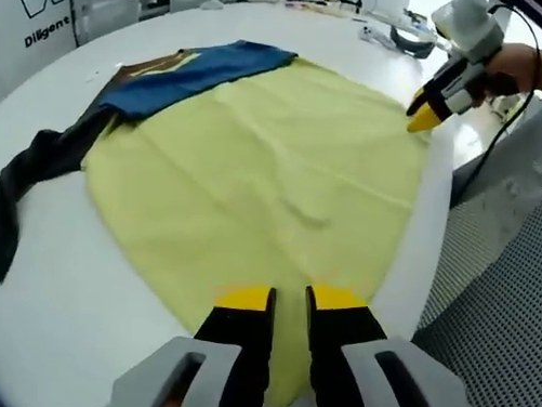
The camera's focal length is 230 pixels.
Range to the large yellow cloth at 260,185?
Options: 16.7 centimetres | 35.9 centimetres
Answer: 16.7 centimetres
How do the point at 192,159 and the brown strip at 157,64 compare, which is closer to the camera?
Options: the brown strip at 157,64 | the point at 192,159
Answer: the point at 192,159
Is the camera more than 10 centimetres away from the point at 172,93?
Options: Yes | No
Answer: Yes
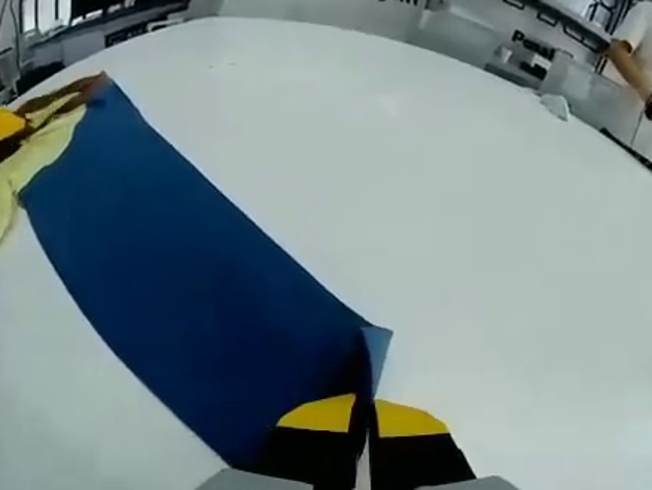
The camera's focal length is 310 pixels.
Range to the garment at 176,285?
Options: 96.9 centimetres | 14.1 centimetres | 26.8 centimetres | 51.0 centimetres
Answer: 14.1 centimetres
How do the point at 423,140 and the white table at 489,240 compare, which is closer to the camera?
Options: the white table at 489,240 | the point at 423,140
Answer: the white table at 489,240
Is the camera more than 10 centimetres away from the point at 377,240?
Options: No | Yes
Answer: Yes
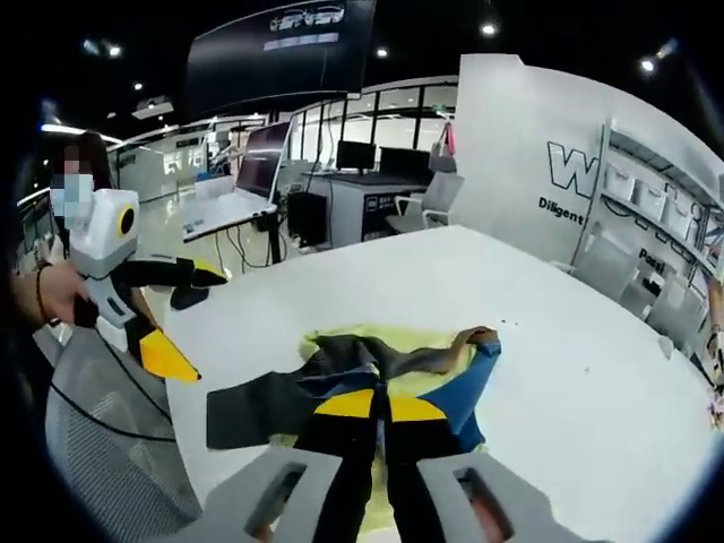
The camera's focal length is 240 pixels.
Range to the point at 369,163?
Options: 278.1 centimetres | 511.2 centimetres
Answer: 278.1 centimetres
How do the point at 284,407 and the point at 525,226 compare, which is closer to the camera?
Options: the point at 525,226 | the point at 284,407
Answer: the point at 284,407
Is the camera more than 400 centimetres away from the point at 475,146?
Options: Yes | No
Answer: No
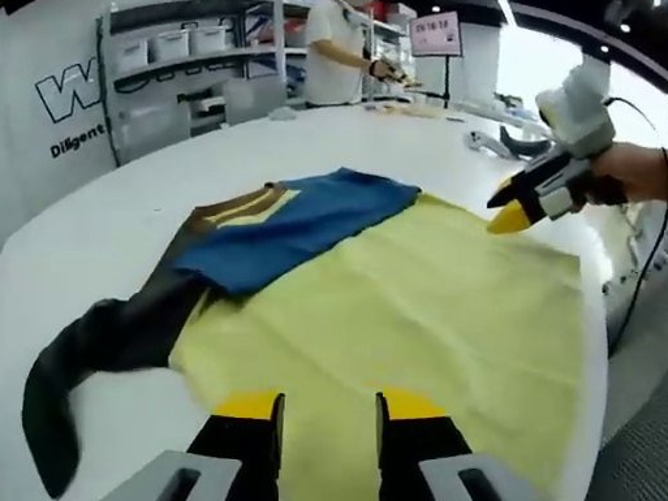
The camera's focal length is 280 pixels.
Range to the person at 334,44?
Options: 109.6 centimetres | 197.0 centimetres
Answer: 109.6 centimetres
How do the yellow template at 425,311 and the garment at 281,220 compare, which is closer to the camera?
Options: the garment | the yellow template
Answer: the yellow template
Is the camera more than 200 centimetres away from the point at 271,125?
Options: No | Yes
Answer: No
